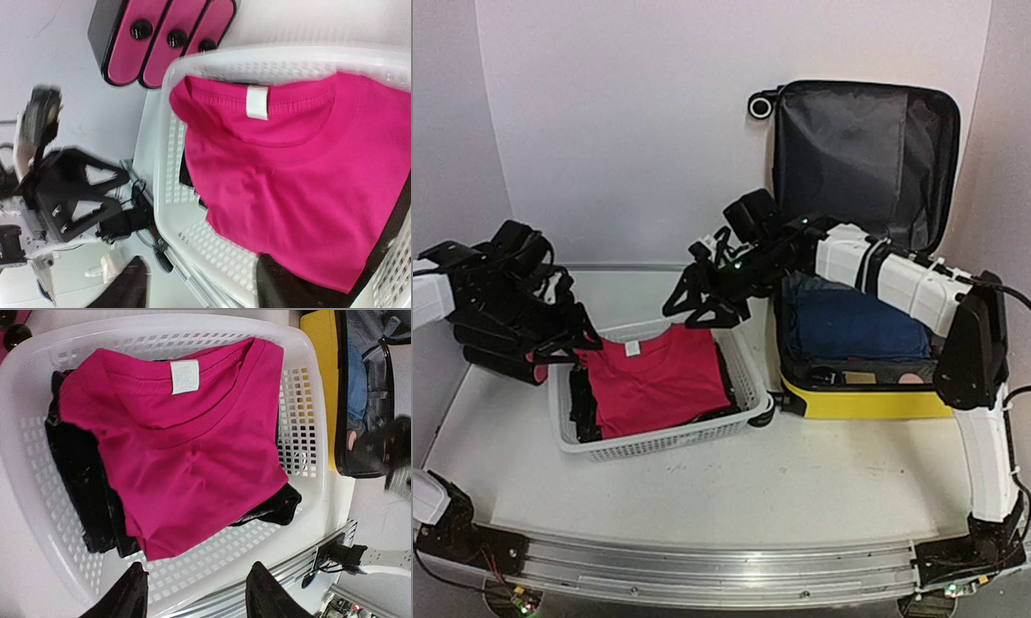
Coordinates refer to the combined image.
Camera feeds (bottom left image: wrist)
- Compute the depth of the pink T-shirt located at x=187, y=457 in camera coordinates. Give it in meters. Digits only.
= 0.216
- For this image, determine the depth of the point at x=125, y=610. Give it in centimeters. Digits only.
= 6.5
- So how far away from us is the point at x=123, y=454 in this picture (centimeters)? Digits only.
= 14.5
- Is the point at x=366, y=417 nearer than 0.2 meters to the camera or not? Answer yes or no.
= No.
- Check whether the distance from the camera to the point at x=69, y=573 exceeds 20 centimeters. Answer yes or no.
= No.
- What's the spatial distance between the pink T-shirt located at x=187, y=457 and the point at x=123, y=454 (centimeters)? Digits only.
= 8.2
